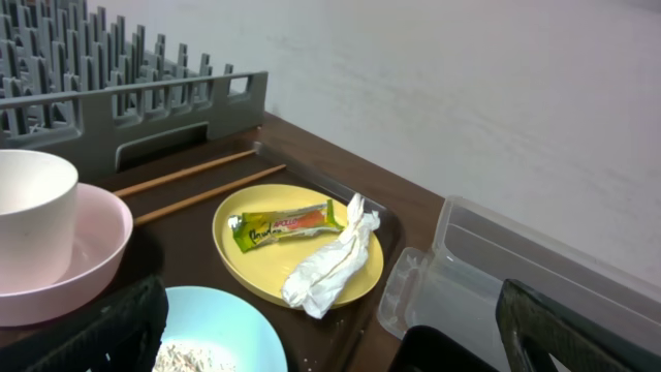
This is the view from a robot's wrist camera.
Give the vertical distance between the gripper's pointing direction and the blue bowl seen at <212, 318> in the hand-mounted camera view.
That's 11.8 centimetres down, gripper frame.
For alignment with the small white cup, what lateral step should the arm take?
Maybe 21.0 centimetres to the left.
How far should the end effector advance along its axis to be level with the small white cup?
Approximately 14.7 centimetres.
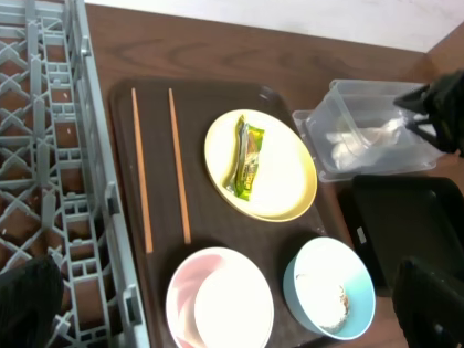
For alignment with the chopstick seen at <174, 123>, what lateral step should the arm take?
Maybe 7.0 centimetres to the left.
How far should the end effector advance along its axis to be level with the chopstick seen at <174, 123>?
Approximately 41.1 centimetres.
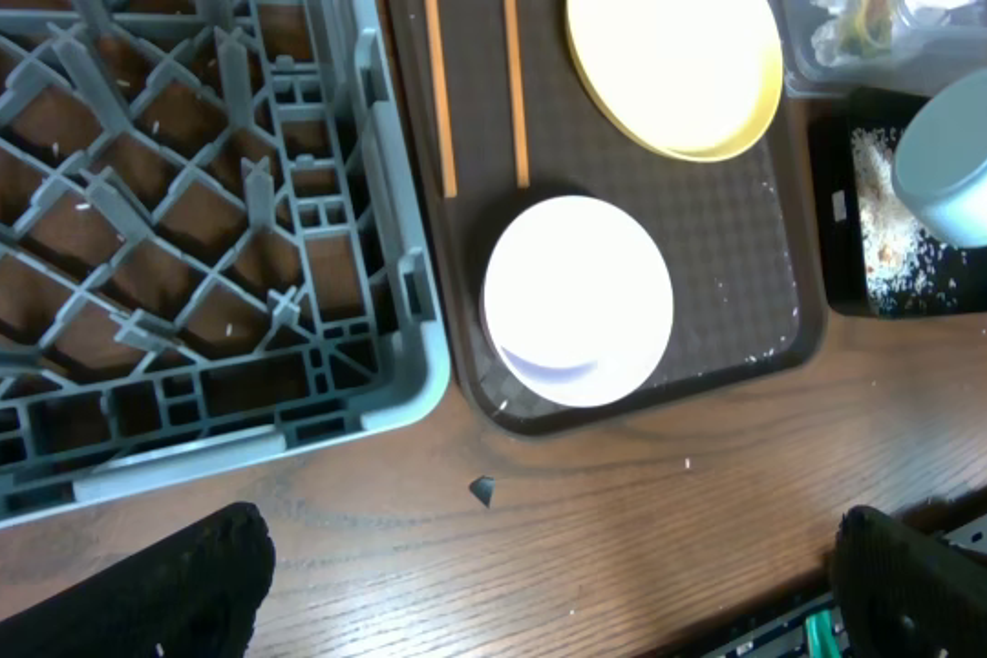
For alignment with the chopstick seen at <443, 108>, what lateral step should the arm take?
Maybe 6.0 centimetres to the left.
How far should the end effector advance along its axis to be level with the black tray seen at <724, 216>?
Approximately 36.5 centimetres.
